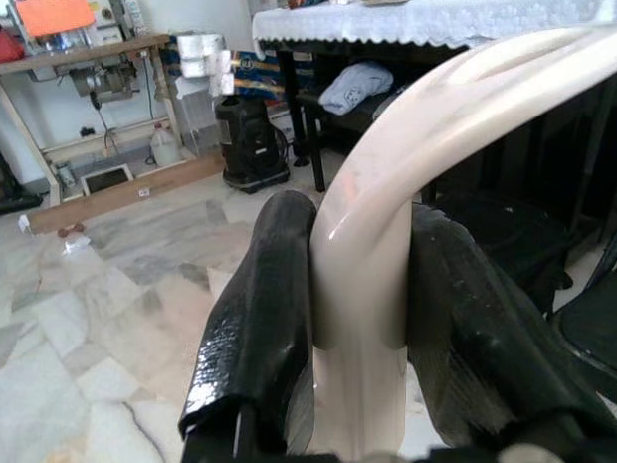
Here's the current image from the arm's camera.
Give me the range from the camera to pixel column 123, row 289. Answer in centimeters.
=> Around 140 cm
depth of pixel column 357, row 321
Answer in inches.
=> Around 3 in
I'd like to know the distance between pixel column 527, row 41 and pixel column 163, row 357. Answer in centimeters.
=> Around 120 cm
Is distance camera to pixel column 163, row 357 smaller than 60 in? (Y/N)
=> Y
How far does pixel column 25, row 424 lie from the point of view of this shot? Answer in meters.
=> Around 1.01 m
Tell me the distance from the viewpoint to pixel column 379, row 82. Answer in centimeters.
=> Around 134 cm
